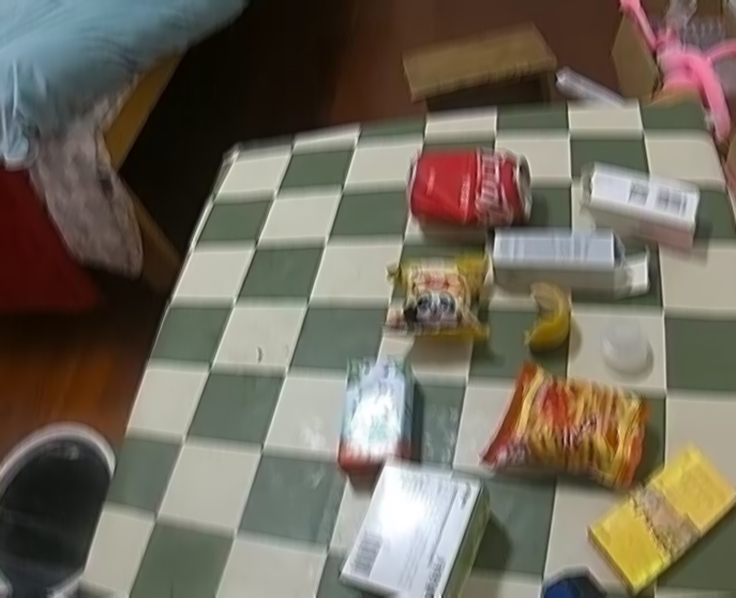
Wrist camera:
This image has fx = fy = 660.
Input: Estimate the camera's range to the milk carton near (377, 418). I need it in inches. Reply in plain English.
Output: Roughly 18.8 inches.
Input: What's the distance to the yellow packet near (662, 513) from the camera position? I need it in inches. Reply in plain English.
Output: Approximately 15.6 inches.
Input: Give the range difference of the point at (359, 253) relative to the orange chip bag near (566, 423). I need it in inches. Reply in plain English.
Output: by 7.2 inches
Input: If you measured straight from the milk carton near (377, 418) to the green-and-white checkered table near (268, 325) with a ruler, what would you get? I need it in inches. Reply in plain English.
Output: They're about 6.9 inches apart.
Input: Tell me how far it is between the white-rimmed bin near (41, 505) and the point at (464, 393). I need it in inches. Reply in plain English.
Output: Straight line: 26.3 inches.
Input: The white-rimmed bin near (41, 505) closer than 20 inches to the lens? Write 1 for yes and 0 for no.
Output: 0
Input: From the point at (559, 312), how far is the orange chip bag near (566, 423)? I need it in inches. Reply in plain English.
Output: They're about 3.5 inches apart.
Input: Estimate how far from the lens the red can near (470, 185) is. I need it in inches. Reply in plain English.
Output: Somewhere near 23.1 inches.
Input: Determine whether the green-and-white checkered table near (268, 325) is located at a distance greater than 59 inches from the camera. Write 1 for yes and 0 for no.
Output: 0
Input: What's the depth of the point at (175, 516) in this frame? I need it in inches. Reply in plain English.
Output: About 19.9 inches from the camera.
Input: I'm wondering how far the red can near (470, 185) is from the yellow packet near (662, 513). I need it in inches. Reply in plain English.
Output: The distance is about 12.7 inches.
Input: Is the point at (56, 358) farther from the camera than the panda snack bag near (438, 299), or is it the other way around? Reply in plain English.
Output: I think the point at (56, 358).
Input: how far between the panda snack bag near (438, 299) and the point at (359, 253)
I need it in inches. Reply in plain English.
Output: They're about 5.6 inches apart.
